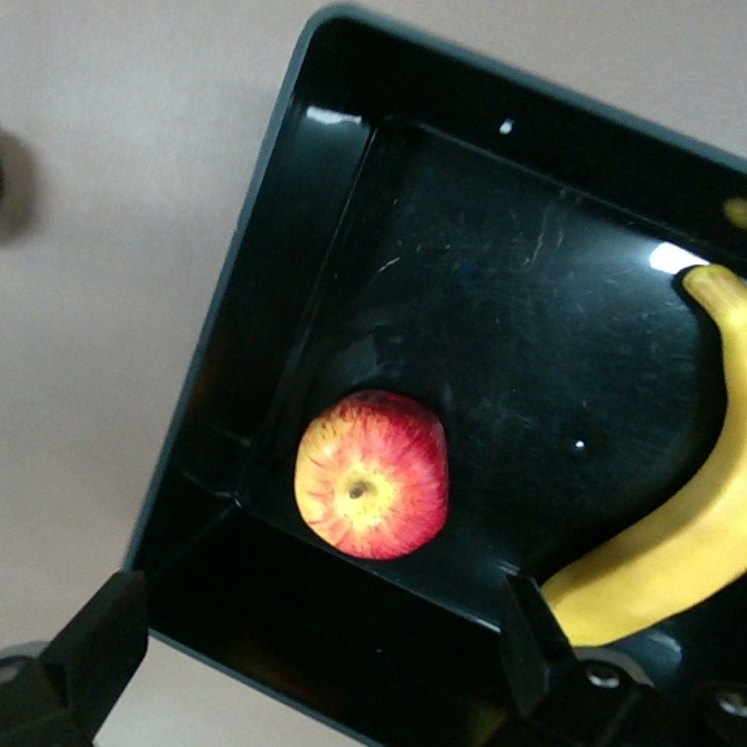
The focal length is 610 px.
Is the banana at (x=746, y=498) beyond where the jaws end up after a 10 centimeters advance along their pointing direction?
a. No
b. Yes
a.
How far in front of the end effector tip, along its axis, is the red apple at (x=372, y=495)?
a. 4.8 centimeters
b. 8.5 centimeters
b.
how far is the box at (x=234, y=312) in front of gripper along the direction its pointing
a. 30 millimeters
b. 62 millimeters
b.
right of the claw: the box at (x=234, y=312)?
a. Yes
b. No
b.
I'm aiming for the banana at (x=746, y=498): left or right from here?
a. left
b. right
b.
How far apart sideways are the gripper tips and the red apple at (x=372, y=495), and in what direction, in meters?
right by 0.015 meters
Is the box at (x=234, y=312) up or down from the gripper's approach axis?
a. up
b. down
a.
